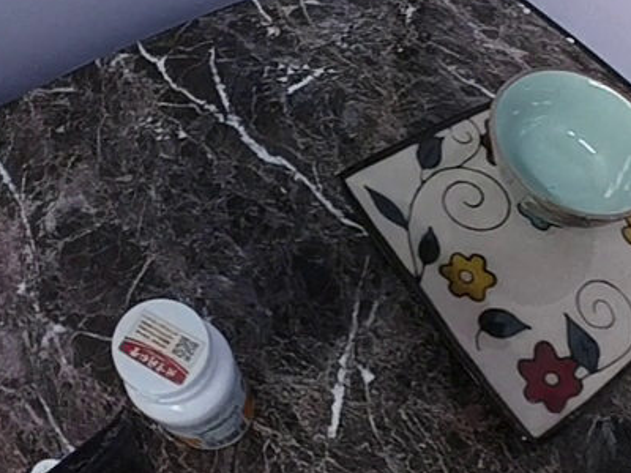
To reach the small white bottle, the floral tile would have to move horizontally in the image, toward the left.
Carrying the small white bottle to the pale green bowl at pixel (x=584, y=153) means a horizontal move to the right in the frame.
the on-screen vertical direction for getting the small white bottle to the pale green bowl at pixel (x=584, y=153) is up
